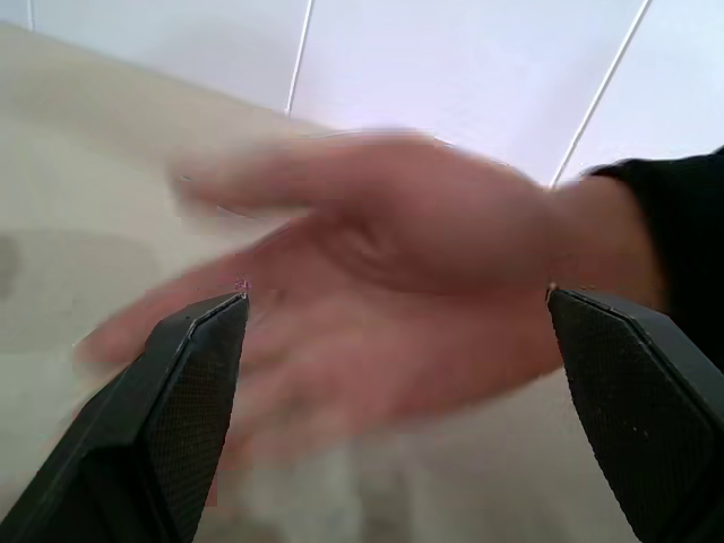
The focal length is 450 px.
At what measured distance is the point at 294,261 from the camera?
0.156m

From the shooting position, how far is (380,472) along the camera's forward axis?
0.158 m

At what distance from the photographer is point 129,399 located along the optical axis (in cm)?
6.2

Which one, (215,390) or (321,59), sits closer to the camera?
(215,390)

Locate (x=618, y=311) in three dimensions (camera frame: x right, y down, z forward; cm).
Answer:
(4.6, 0.7, 7.8)

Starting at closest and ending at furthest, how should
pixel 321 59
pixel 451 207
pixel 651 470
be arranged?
1. pixel 651 470
2. pixel 451 207
3. pixel 321 59

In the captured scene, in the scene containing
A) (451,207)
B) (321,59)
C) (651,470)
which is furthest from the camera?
(321,59)

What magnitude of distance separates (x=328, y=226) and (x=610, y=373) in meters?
0.093

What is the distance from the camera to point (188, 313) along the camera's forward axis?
83 millimetres

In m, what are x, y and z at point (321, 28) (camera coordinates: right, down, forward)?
(-0.045, -0.303, 0.548)

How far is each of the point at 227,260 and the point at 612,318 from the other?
0.126 meters

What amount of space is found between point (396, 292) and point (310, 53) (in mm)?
508

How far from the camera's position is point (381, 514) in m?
0.149

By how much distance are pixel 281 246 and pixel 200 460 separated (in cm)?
9.2

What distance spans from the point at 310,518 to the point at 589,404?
0.100 metres

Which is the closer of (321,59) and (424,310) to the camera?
(424,310)

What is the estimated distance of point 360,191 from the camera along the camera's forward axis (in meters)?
0.133

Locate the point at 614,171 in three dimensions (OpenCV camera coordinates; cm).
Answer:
(9.7, -3.8, 16.7)

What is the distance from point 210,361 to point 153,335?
12 mm

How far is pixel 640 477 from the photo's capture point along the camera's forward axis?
2.72 inches

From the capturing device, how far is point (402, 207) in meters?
0.132

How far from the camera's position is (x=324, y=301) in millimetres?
156

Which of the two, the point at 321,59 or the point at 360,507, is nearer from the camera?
the point at 360,507
